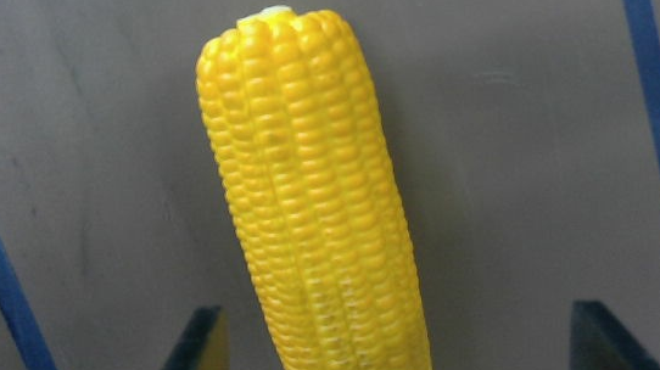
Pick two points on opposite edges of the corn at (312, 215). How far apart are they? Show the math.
Physical size ≈ 4.8 cm
Edges: (238, 233), (399, 194)
Size in pixels = √((399 - 238)² + (233 - 194)²) = 166 px
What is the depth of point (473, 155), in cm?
19.9
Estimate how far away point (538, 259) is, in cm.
20.6
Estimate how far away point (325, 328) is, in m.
0.157
